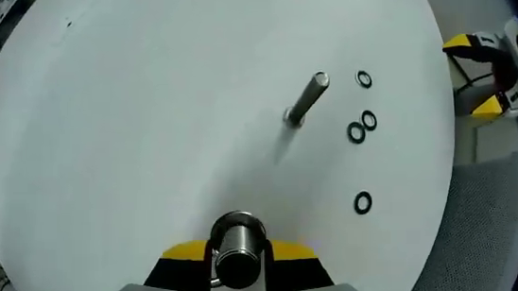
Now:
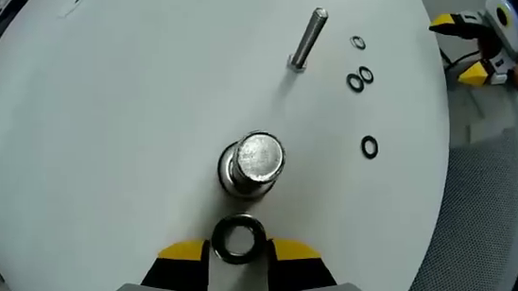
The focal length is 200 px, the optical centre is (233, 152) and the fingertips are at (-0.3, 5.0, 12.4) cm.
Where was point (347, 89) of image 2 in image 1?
[347, 141]
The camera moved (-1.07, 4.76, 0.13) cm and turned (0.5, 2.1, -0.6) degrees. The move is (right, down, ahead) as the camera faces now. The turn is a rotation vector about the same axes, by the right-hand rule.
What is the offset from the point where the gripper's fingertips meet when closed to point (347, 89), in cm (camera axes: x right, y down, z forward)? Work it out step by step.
Match in image 1: (347, 141)
Lens distortion: too large to triangulate
Depth ≈ 14.8 cm
Right of the camera ≈ 9.9 cm
Down from the camera ≈ -5.5 cm
Offset = (right, down, depth) − fingertips = (9.9, -5.5, 14.8) − (-0.3, 5.0, 12.4) = (10.2, -10.5, 2.4) cm
Between the fingers? no
